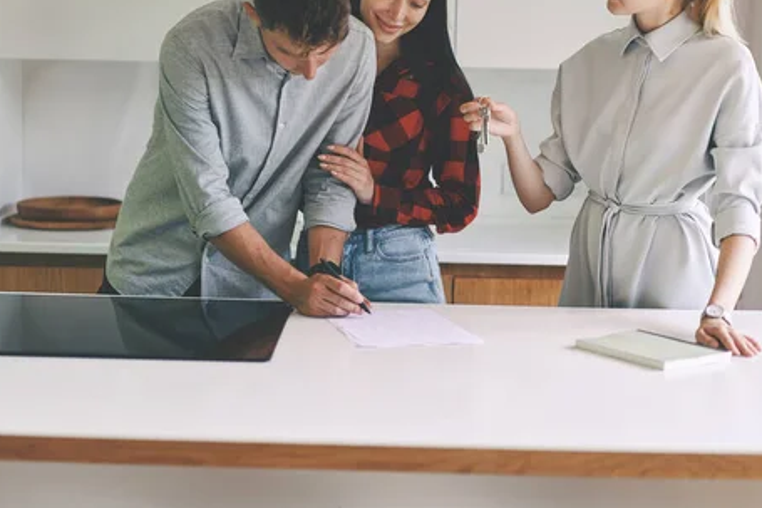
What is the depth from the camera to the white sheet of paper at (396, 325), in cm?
190.0
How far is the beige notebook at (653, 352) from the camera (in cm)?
175.8
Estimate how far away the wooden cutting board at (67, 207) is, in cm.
341.8
